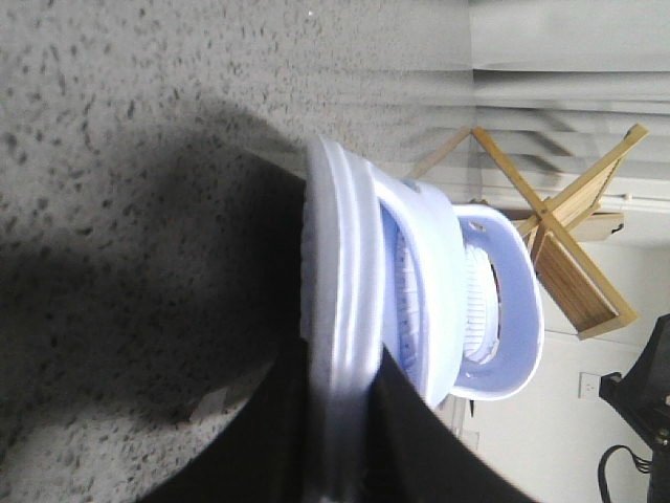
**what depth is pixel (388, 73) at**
33.5cm

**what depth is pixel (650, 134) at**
100.2cm

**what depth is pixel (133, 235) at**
12.6cm

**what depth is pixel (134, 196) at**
12.5cm

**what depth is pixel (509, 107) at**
101.9cm

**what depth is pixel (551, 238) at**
89.7cm

